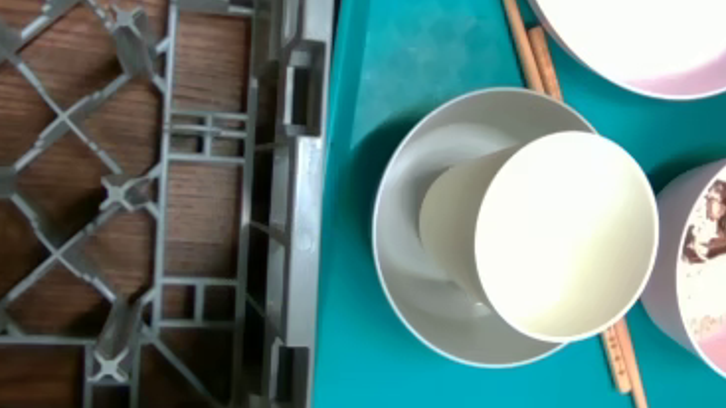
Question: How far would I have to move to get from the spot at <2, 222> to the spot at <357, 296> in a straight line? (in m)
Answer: 0.159

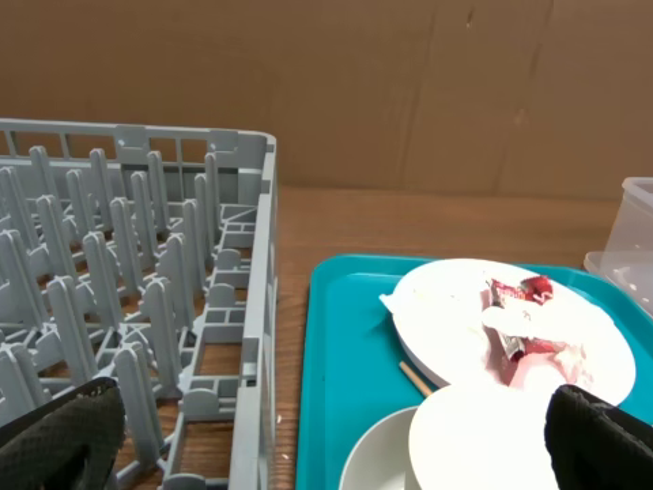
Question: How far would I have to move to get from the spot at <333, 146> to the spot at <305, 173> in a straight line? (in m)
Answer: 0.054

